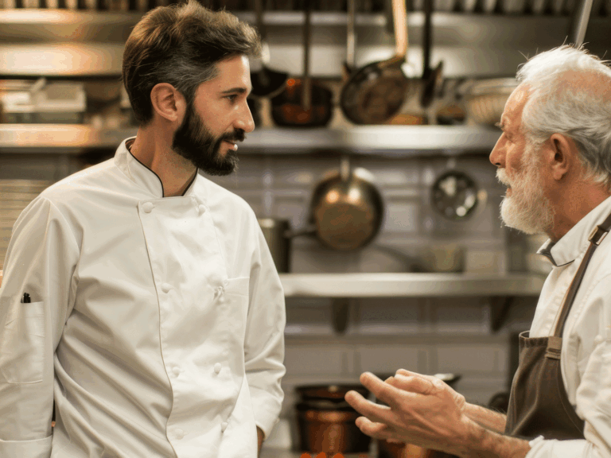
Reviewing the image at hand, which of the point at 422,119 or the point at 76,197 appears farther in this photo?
the point at 422,119

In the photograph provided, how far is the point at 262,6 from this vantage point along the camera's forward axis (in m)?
2.74

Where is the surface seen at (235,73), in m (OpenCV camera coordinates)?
(-0.15, -0.33, 1.35)

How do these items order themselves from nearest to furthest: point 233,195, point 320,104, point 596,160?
point 596,160 < point 233,195 < point 320,104

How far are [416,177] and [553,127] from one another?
1694 mm

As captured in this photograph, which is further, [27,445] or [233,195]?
[233,195]

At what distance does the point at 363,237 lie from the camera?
8.70 feet

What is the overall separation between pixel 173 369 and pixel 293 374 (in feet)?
5.30

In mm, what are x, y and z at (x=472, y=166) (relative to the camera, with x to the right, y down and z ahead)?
(754, -283, 2830)

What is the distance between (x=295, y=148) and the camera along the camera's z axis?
8.08ft

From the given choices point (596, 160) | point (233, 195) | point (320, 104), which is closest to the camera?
point (596, 160)

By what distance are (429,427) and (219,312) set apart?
1.66 feet

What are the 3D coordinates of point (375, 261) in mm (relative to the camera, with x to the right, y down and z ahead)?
(314, 147, 2813)

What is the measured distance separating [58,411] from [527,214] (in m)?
0.99

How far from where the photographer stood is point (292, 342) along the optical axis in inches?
110

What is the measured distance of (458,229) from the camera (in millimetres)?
2826

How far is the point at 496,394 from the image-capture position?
243 cm

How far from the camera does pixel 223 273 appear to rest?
4.49 ft

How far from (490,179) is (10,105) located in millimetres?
2022

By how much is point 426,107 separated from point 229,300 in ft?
5.33

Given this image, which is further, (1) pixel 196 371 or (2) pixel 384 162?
(2) pixel 384 162

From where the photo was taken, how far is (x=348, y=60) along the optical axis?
2646mm

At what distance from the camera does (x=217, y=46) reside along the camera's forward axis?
52.1 inches
